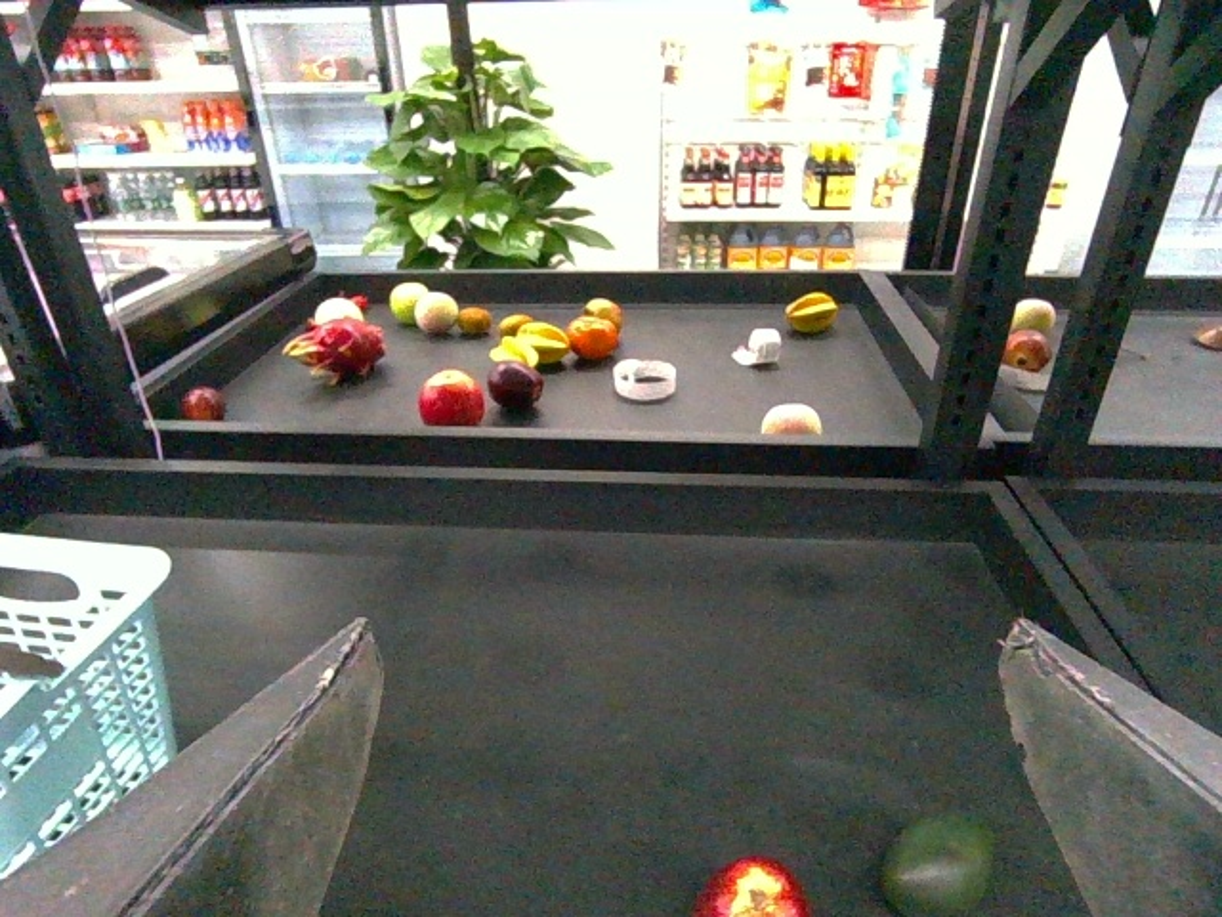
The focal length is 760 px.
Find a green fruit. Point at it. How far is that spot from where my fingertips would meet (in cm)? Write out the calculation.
Where the fingertips would meet: pixel (671, 638), depth ≈ 10.0 cm
Green fruit: pixel (938, 864), depth ≈ 47.6 cm
Ahead = object depth - fingertip depth = 47.6 - 10.0 = 37.6 cm
Right of the fingertips ≈ 19.8 cm
Down from the fingertips ≈ 22.8 cm
Total distance = √(ahead² + right² + down²) = √(37.6² + 19.8² + 22.8²) = 48.2 cm
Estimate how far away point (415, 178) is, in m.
2.375
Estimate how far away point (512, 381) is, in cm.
113.3
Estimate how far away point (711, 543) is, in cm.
85.1
